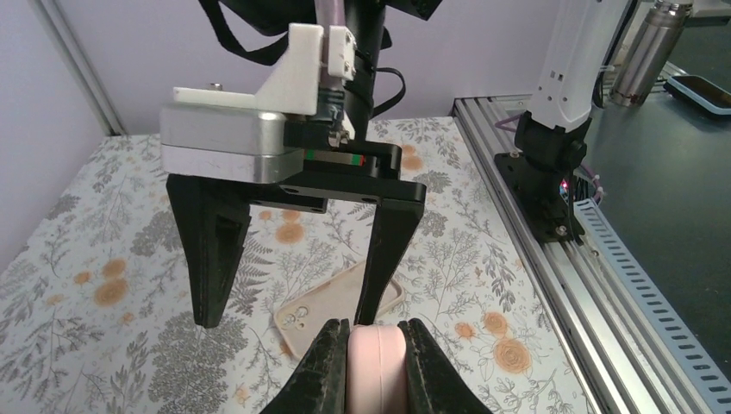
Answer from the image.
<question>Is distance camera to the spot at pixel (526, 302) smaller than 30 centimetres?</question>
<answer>no</answer>
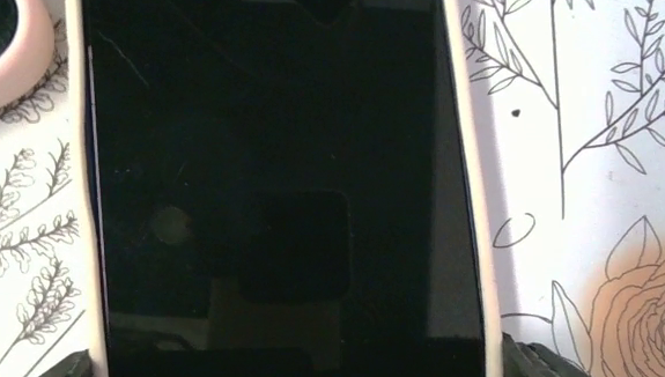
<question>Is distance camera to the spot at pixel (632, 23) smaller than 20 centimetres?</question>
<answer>yes</answer>
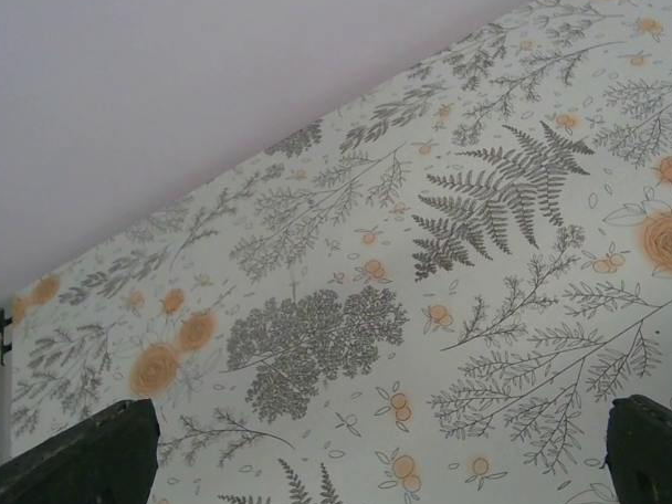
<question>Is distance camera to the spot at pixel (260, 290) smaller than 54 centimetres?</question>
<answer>yes</answer>
